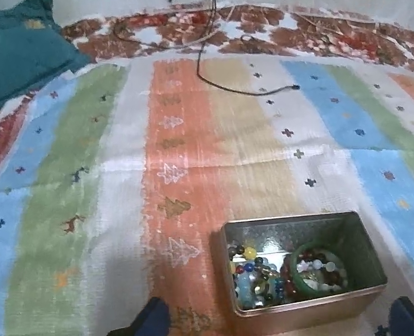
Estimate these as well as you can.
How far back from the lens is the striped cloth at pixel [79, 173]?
around 420 mm
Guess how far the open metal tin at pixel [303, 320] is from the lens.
around 229 mm
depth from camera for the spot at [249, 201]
around 382 mm
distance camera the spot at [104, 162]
around 433 mm
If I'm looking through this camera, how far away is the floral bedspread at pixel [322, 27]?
around 904 mm
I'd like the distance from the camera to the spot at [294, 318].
around 224 mm
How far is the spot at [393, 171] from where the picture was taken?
around 419 mm
